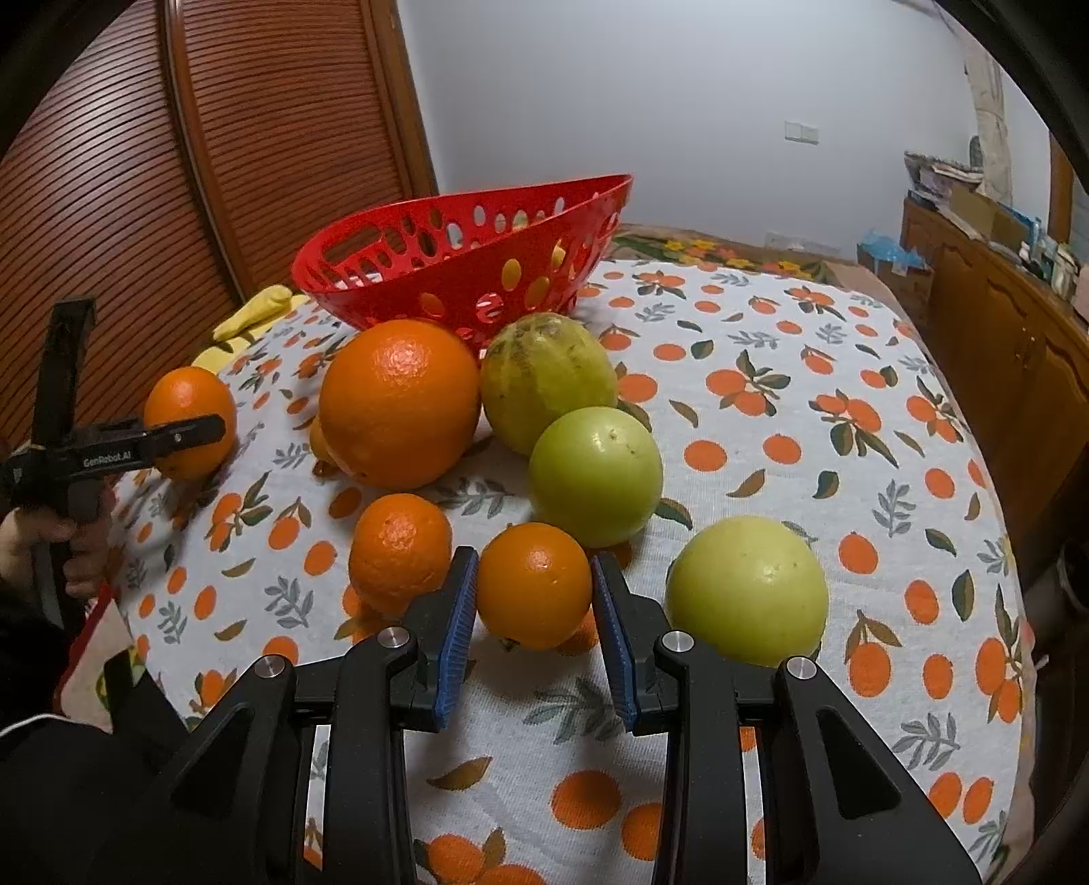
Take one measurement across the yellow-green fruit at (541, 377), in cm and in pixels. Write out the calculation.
True size ≈ 5.6 cm
Opposite edges: (484, 410), (599, 344)
Size in pixels = sqrt((599 - 484)^2 + (410 - 344)^2) = 133 px
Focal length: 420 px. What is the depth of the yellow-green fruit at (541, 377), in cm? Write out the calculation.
Distance from the camera = focal length * true size / size in pixels = 420 * 5.6 / 133 = 17.7 cm
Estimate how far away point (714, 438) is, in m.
0.194
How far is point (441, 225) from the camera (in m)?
0.354
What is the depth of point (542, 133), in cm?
169.4
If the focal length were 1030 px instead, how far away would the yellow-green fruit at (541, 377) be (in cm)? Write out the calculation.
Distance from the camera = focal length * true size / size in pixels = 1030 * 5.6 / 133 = 43.4 cm
